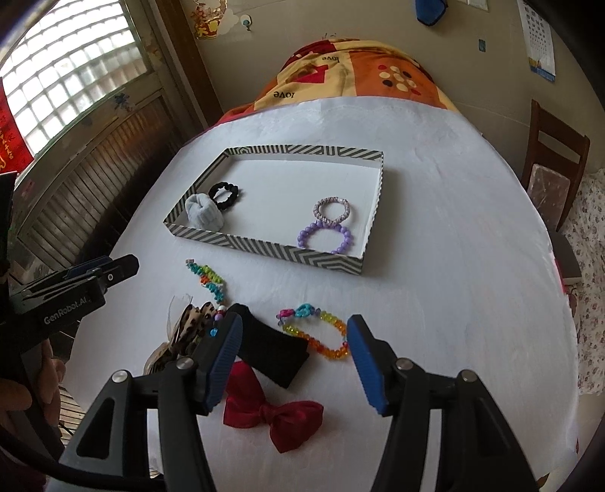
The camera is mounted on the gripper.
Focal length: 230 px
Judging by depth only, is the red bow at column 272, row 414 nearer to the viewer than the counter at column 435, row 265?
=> Yes
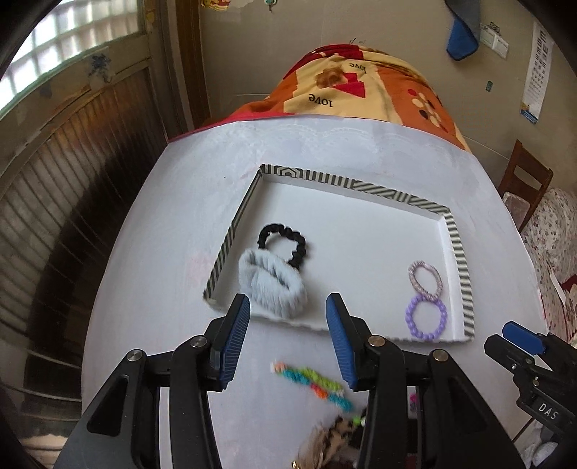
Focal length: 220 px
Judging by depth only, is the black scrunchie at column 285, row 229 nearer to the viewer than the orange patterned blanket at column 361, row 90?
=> Yes
